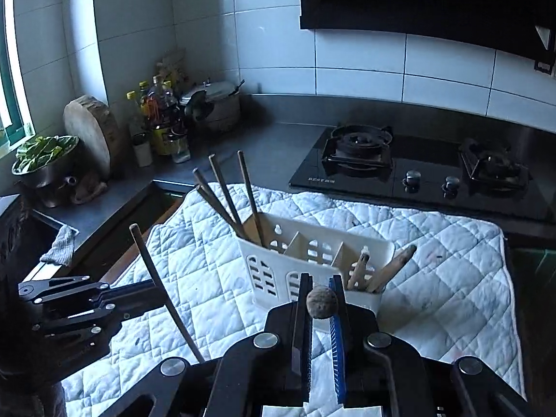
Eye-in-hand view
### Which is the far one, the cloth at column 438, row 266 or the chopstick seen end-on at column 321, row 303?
The cloth

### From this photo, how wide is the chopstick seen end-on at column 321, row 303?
11 mm

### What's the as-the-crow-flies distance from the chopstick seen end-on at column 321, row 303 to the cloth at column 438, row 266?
463 mm

